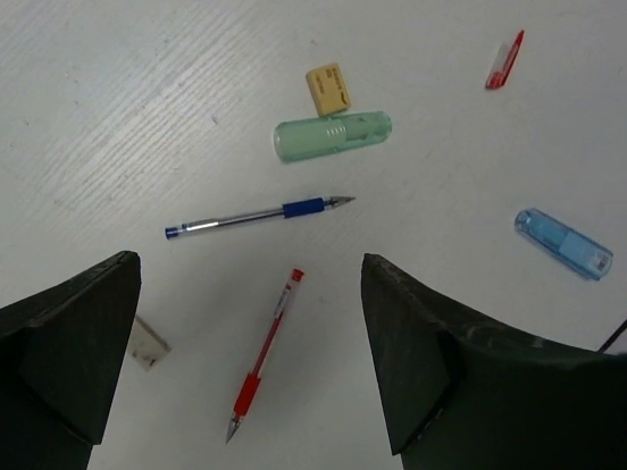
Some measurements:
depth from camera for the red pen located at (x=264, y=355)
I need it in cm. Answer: 32.8
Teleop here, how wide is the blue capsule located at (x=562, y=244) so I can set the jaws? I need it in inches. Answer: 1.0
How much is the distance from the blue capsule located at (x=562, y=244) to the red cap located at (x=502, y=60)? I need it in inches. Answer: 5.9
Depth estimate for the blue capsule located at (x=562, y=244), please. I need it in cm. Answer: 34.2
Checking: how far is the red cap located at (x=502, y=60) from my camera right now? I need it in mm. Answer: 338
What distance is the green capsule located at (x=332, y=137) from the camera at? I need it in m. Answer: 0.313
